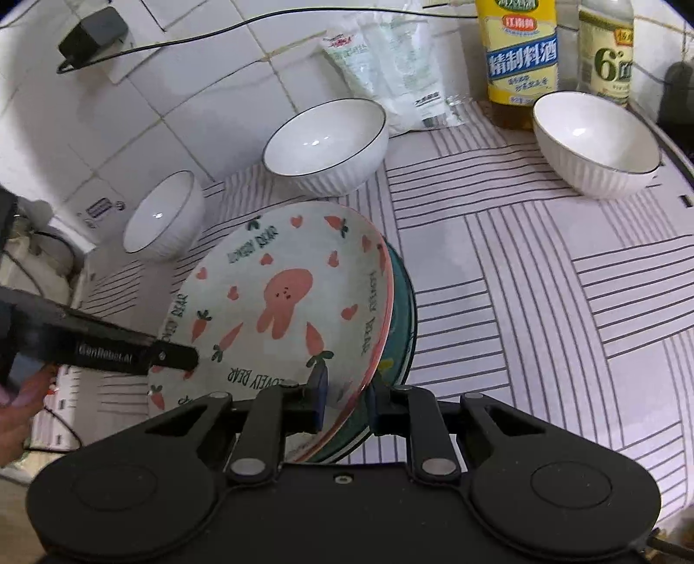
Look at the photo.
In three-dimensional space, how far apart are the point at column 190, row 502 and the point at column 576, row 242? No need to be exact. -> 271 mm
How far is the point at column 190, row 502 from me, looking through this camera? No need to be exact. -> 42 mm
What distance separates the point at column 440, row 361 from the camera? No need to be exact. -> 201 mm
Under 200 mm from the camera, the point at column 220, row 408? -> yep
From the camera, how far is the point at column 379, row 223? No need to be exact. -> 271 mm
